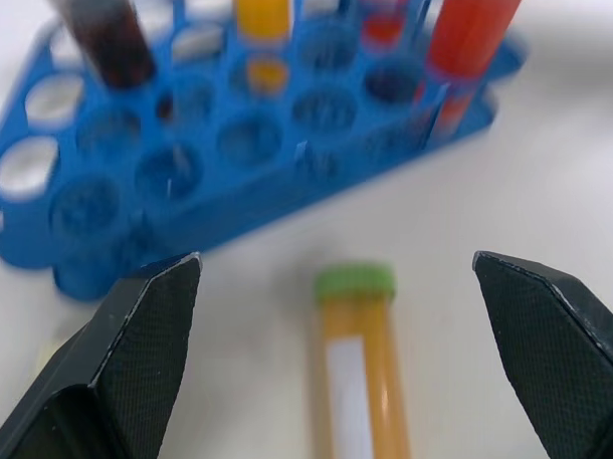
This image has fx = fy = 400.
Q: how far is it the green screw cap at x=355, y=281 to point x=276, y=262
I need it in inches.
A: 1.8 inches
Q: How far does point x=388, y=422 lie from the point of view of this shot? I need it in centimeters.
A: 13.7 centimeters
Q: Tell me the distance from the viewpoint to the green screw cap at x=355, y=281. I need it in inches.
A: 6.0 inches
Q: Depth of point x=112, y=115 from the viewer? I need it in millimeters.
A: 175 millimeters
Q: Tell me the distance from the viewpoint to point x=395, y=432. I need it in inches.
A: 5.4 inches
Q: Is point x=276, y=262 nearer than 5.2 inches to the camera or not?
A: No
